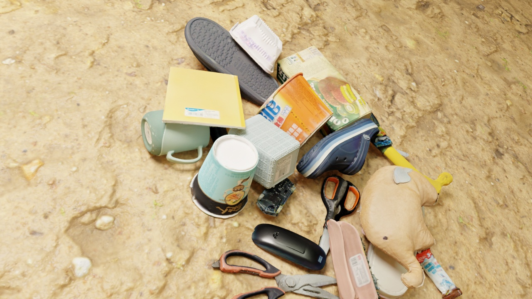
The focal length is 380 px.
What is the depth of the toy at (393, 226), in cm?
67.2
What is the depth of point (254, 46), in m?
0.898
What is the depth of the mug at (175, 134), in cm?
70.4
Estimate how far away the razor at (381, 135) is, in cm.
91.0
